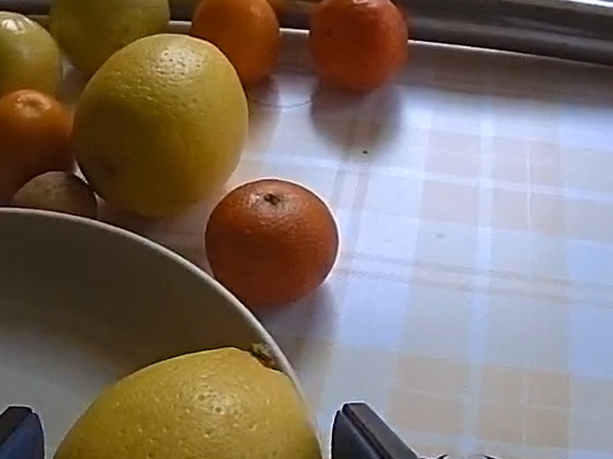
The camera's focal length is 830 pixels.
### Panning which way, right or left, would bring the lemon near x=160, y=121 through the centre of the view before it exits?
left

### Facing the same way as the lens, would the lemon be off to your left or right?
left

